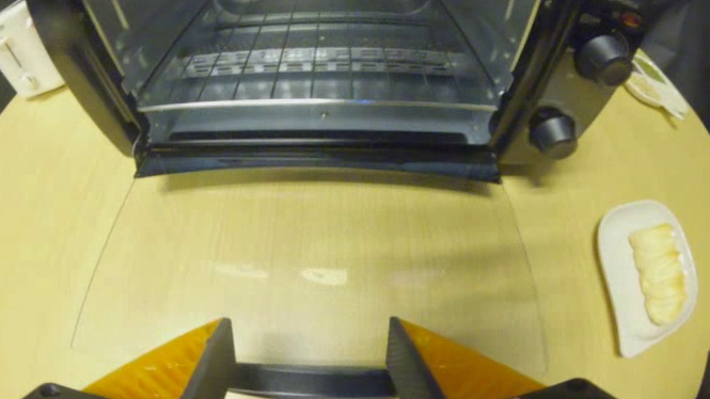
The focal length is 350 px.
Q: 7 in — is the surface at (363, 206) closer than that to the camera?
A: no
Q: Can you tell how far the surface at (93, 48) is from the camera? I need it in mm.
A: 144 mm
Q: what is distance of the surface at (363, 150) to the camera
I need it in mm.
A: 250 mm
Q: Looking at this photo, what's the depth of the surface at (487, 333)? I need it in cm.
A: 20.9 cm
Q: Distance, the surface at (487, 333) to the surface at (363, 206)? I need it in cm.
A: 13.7 cm
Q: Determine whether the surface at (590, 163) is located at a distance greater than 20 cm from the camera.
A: yes
